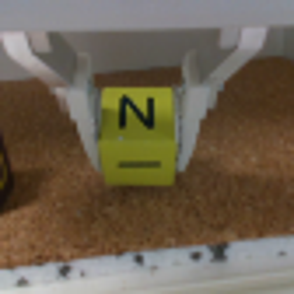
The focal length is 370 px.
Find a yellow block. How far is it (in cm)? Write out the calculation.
Pixel: (138, 145)
Edge pixels: (103, 136), (173, 136)
Size in pixels = 173 - 103 = 70 px
Actual size: about 3.1 cm
Distance = focal length * actual size / size in pixels = 370 * 3.1 / 70 = 16.4 cm
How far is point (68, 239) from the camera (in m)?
0.15
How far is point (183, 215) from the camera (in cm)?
16.4
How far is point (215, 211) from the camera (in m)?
0.17
